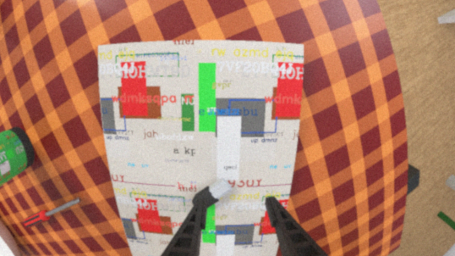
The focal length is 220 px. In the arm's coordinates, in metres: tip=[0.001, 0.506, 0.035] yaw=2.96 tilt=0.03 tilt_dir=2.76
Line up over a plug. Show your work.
Plug: at (213, 192)
Going straight down, the gripper lands at: (232, 177)
Gap right in the image ≈ -0.017 m
Gap up in the image ≈ -0.008 m
Image right, in the arm's axes = (cos(yaw), sin(yaw)) = (cos(2.96), sin(2.96)) = (-0.984, 0.181)
Image up, in the arm's axes = (-sin(yaw), cos(yaw)) = (-0.181, -0.984)
Move = gap right × image right + gap up × image up = -0.017 × (-0.984, 0.181) + (-0.008) × (-0.181, -0.984) = (0.018, 0.005) m
Goal = tip + move = (0.001, 0.506) + (0.018, 0.005) = (0.019, 0.511) m
Length of the move = √(0.018² + 0.005²) = 0.019 m
Lined up already (within 0.02 m)? 0.019 < 0.02, so yes
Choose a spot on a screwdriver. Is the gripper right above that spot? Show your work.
Screwdriver: at (46, 214)
Going straight down, the gripper lands at: (232, 177)
Gap right in the image ≈ -0.240 m
Gap up in the image ≈ -0.080 m
Image right, in the arm's axes = (cos(yaw), sin(yaw)) = (cos(2.96), sin(2.96)) = (-0.984, 0.181)
Image up, in the arm's axes = (-sin(yaw), cos(yaw)) = (-0.181, -0.984)
Move = gap right × image right + gap up × image up = -0.240 × (-0.984, 0.181) + (-0.080) × (-0.181, -0.984) = (0.251, 0.035) m
Goal = tip + move = (0.001, 0.506) + (0.251, 0.035) = (0.252, 0.541) m
Length of the move = √(0.251² + 0.035²) = 0.253 m
Lined up (within 0.02 m)? 0.253 ≥ 0.02, so no
